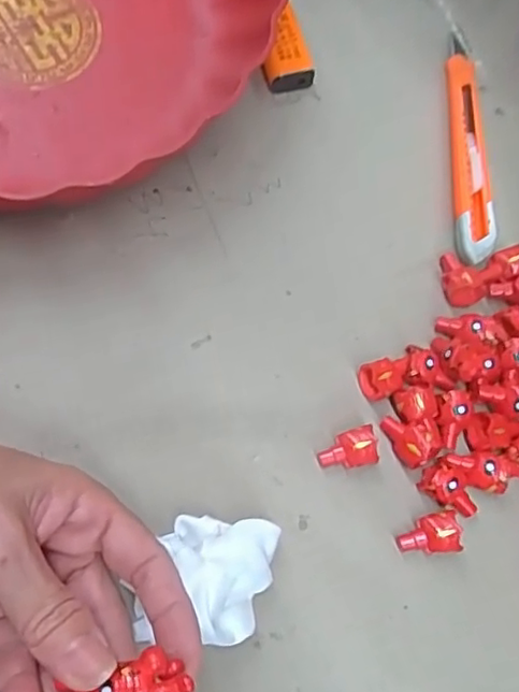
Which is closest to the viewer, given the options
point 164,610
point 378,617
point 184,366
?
point 164,610

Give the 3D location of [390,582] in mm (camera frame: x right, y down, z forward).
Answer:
(54, 98, 277)

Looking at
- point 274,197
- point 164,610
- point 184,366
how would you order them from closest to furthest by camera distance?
point 164,610 < point 184,366 < point 274,197

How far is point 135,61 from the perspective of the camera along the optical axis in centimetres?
35.6

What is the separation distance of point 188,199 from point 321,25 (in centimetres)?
12.7

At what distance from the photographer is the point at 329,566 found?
0.277 m

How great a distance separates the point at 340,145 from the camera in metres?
0.352

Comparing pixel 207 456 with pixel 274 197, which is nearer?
pixel 207 456

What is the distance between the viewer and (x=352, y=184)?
0.345 metres

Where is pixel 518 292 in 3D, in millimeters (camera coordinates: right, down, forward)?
(120, -24, 321)

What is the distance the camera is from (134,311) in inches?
12.14

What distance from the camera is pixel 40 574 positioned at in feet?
0.669

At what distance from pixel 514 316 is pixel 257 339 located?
0.118 metres

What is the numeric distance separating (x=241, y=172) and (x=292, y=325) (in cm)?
8.3

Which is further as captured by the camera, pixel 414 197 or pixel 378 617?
pixel 414 197

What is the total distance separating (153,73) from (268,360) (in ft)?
0.540

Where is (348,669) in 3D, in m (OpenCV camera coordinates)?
(0.035, 0.129, 0.263)

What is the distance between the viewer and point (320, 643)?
26.6cm

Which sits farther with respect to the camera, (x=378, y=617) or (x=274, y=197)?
(x=274, y=197)

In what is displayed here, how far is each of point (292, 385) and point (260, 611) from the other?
9.8cm

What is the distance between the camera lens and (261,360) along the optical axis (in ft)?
1.005

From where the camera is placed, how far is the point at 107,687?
0.203 m

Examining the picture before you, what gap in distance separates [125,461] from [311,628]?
0.102 metres
